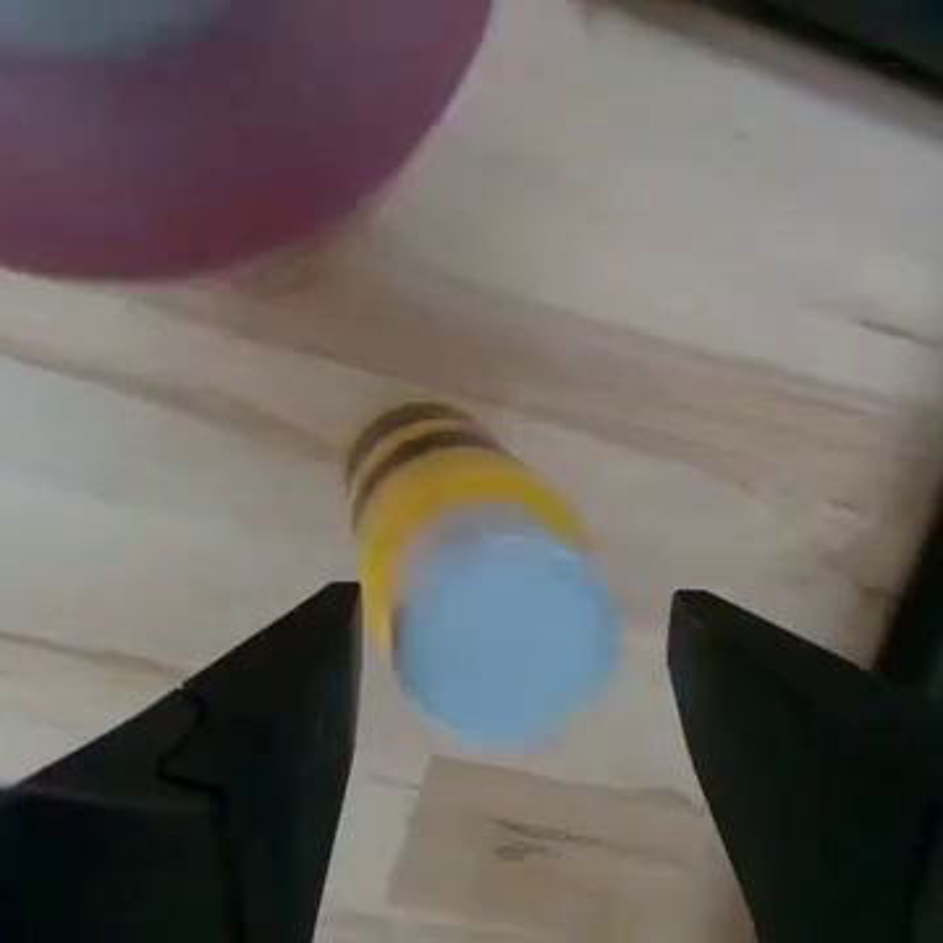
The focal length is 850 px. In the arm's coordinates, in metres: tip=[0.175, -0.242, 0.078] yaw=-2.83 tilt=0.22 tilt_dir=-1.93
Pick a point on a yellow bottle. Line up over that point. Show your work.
Yellow bottle: pixel (454, 535)
Going straight down, the gripper lands at: (523, 620)
Error right in the picture ≈ -0.009 m
Error up in the picture ≈ 0.012 m
Picture right, in the arm's axes = (cos(yaw), sin(yaw)) = (cos(-2.83), sin(-2.83)) = (-0.952, -0.307)
Picture up, in the arm's axes = (-sin(yaw), cos(yaw)) = (0.307, -0.952)
Move = error right × picture right + error up × picture up = -0.009 × (-0.952, -0.307) + 0.012 × (0.307, -0.952) = (0.012, -0.009) m
Goal = tip + move = (0.175, -0.242) + (0.012, -0.009) = (0.187, -0.251) m
Distance to move = √(0.012² + (-0.009)²) = 0.015 m
Already lined up (within 0.02 m)? 0.015 < 0.02, so yes
